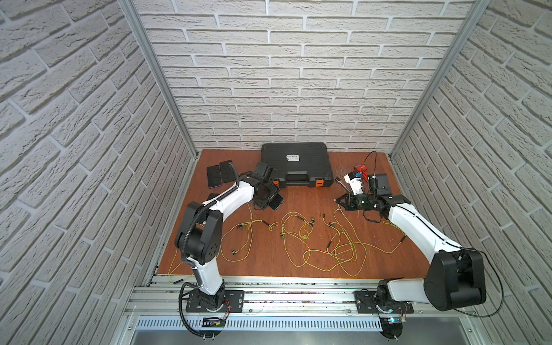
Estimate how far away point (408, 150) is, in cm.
113.1
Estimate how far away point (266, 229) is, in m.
0.935
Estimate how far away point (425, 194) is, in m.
0.997
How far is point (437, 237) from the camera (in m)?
0.480
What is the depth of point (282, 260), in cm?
85.4
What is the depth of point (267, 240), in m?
0.906
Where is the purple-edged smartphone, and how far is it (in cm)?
(214, 176), 111.2 cm
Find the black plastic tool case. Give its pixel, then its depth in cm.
(300, 164), 110.7 cm
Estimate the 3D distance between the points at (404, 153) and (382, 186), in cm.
63.6
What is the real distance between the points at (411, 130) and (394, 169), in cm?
23.3
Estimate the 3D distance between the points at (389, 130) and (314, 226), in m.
0.687
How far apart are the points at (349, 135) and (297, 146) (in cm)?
30.4
